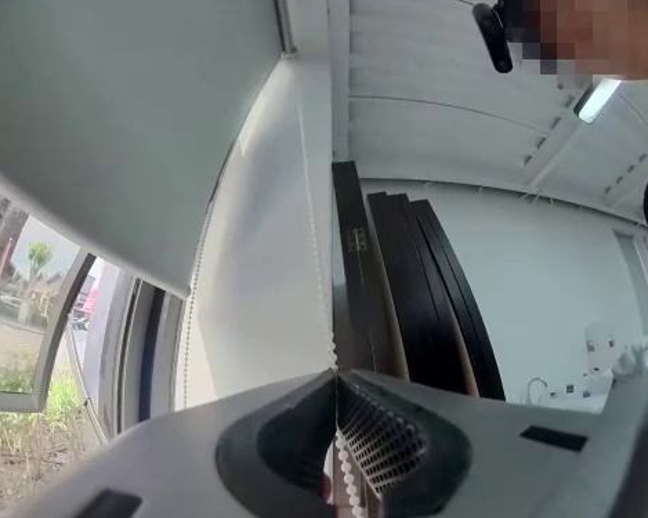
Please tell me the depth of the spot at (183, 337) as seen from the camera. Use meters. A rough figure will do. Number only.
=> 0.28
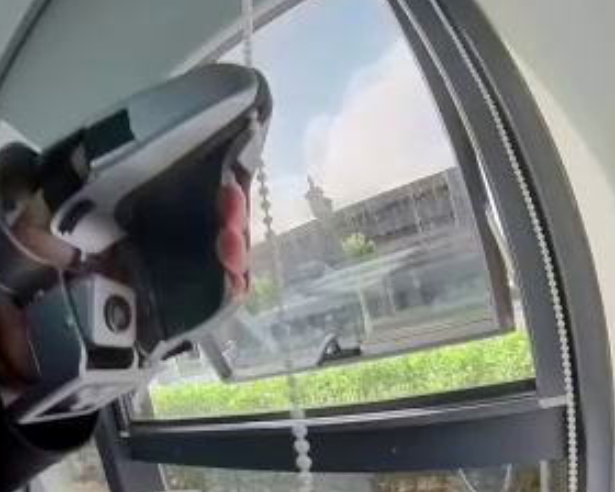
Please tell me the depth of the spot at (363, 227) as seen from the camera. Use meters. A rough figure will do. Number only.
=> 0.71
